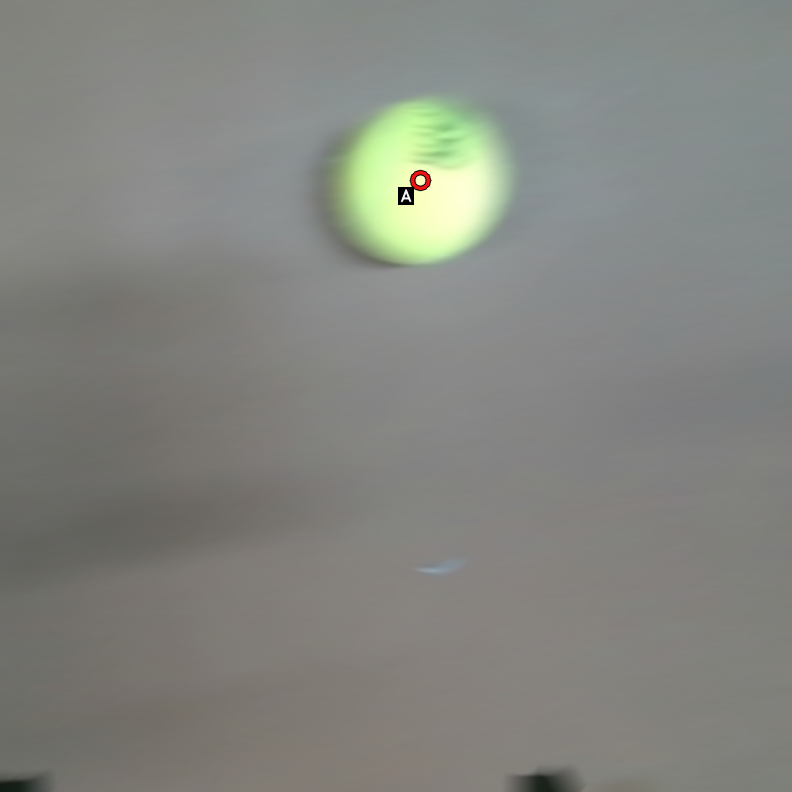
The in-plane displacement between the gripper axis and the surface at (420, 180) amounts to 5 centimetres to the right and 17 centimetres up.
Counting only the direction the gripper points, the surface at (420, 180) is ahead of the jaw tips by 19 centimetres.
